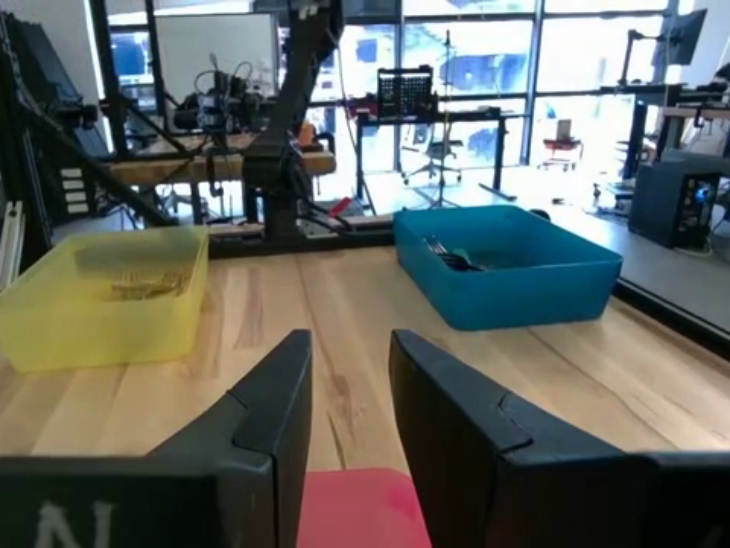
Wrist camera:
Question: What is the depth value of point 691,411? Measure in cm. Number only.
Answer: 39.8

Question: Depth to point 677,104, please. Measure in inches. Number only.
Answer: 141.4

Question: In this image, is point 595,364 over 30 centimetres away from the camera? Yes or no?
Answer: Yes

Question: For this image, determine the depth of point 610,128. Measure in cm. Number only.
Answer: 395.8

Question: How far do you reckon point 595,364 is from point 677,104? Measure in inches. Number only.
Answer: 153.2

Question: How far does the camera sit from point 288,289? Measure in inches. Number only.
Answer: 24.3

